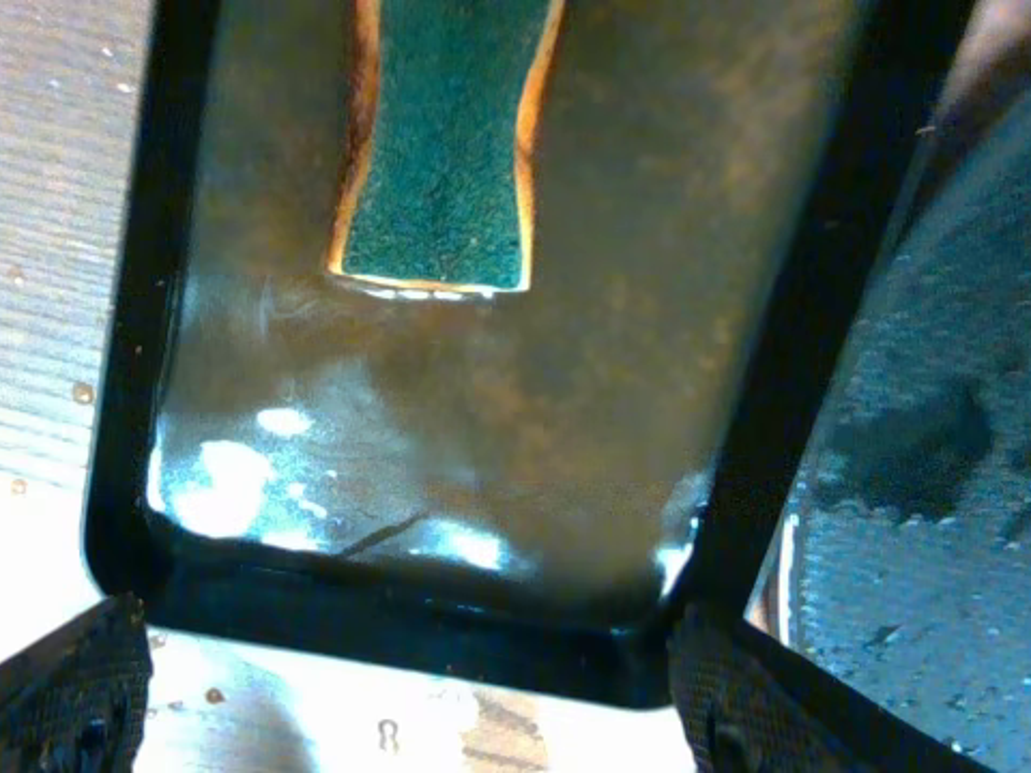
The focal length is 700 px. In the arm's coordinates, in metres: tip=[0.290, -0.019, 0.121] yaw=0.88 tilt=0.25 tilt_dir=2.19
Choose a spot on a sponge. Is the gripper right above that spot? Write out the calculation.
Sponge: pixel (452, 63)
Where the gripper would land: (382, 411)
Error right in the picture ≈ 0.015 m
Error up in the picture ≈ 0.094 m
Picture right, in the arm's axes = (cos(yaw), sin(yaw)) = (cos(0.88), sin(0.88)) = (0.637, 0.771)
Picture up, in the arm's axes = (-sin(yaw), cos(yaw)) = (-0.771, 0.637)
Move = error right × picture right + error up × picture up = 0.015 × (0.637, 0.771) + 0.094 × (-0.771, 0.637) = (-0.063, 0.071) m
New position = tip + move = (0.290, -0.019) + (-0.063, 0.071) = (0.227, 0.052) m
Length of the move = √((-0.063)² + 0.071²) = 0.095 m
Lined up (within 0.02 m)? 0.095 ≥ 0.02, so no
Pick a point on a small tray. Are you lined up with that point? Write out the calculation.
Small tray: pixel (441, 486)
Where the gripper would land: (382, 411)
Error right in the picture ≈ 0.019 m
Error up in the picture ≈ -0.025 m
Picture right, in the arm's axes = (cos(yaw), sin(yaw)) = (cos(0.88), sin(0.88)) = (0.637, 0.771)
Picture up, in the arm's axes = (-sin(yaw), cos(yaw)) = (-0.771, 0.637)
Move = error right × picture right + error up × picture up = 0.019 × (0.637, 0.771) + (-0.025) × (-0.771, 0.637) = (0.031, -0.001) m
New position = tip + move = (0.290, -0.019) + (0.031, -0.001) = (0.321, -0.020) m
Length of the move = √(0.031² + (-0.001)²) = 0.031 m
Lined up (within 0.02 m)? 0.031 ≥ 0.02, so no
